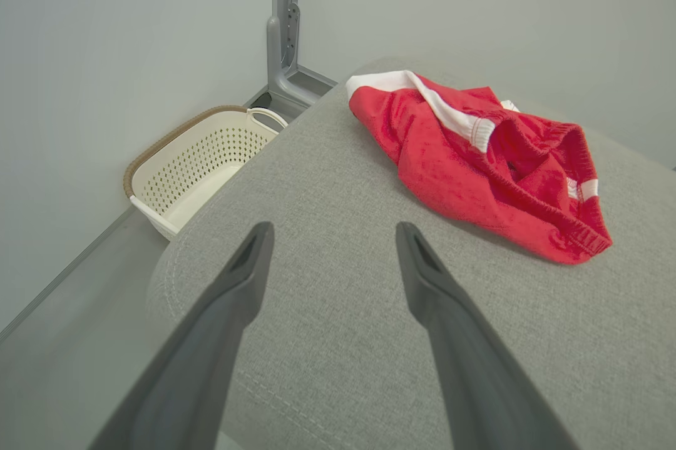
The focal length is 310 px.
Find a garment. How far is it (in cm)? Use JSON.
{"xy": [493, 163], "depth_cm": 26.9}
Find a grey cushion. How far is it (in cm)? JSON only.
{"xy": [610, 324], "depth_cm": 22.9}
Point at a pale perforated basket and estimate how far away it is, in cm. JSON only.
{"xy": [188, 164], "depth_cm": 62.0}
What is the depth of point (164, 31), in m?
0.459
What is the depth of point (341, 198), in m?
0.274
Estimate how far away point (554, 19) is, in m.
0.563
